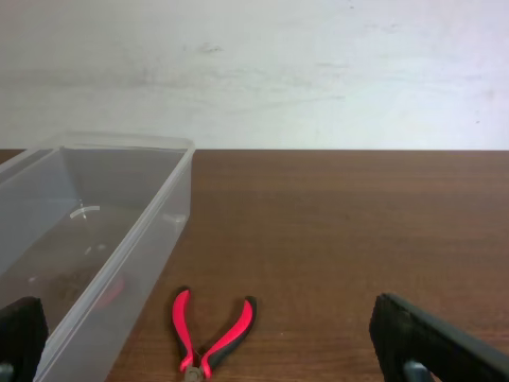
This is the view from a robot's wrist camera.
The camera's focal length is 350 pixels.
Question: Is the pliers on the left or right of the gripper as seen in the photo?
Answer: left

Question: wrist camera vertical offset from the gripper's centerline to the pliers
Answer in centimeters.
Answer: down: 15.7 centimeters

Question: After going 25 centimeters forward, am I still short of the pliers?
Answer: no

